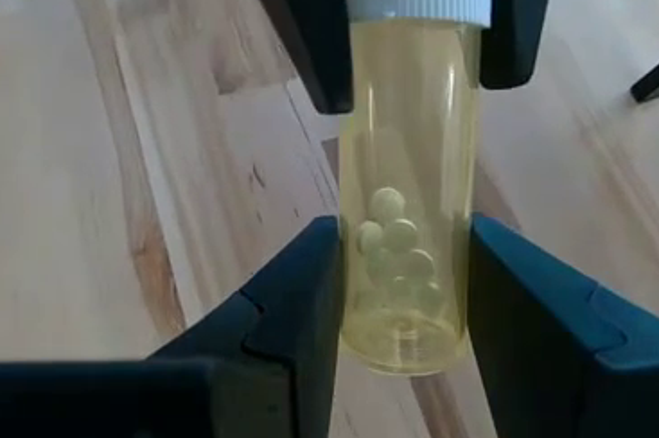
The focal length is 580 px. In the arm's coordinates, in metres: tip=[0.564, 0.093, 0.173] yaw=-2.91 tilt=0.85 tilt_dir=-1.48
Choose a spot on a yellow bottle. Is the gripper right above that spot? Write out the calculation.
Yellow bottle: at (406, 175)
Where the gripper would land: (406, 236)
Offset right in the image ~ -0.004 m
Offset up in the image ~ 0.005 m
Image right, in the arm's axes = (cos(yaw), sin(yaw)) = (cos(-2.91), sin(-2.91)) = (-0.973, -0.230)
Image up, in the arm's axes = (-sin(yaw), cos(yaw)) = (0.230, -0.973)
Move = offset right * image right + offset up * image up = -0.004 * (-0.973, -0.230) + 0.005 * (0.230, -0.973) = (0.005, -0.004) m
Target = tip + move = (0.564, 0.093) + (0.005, -0.004) = (0.569, 0.089) m
Length of the move = sqrt(0.005**2 + (-0.004)**2) = 0.006 m
Lined up (within 0.02 m)? 0.006 < 0.02, so yes
